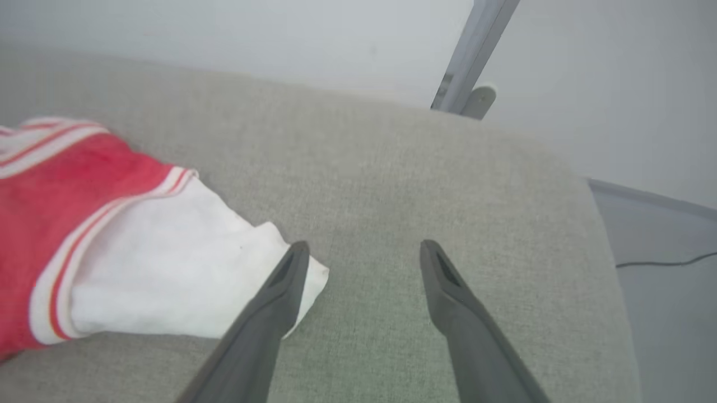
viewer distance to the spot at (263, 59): 38.9 cm.
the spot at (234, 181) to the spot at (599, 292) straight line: 27.6 cm.
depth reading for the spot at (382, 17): 33.0 cm.
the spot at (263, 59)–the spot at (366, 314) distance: 37.6 cm.
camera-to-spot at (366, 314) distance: 16.5 cm.
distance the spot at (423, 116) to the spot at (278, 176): 14.8 cm.
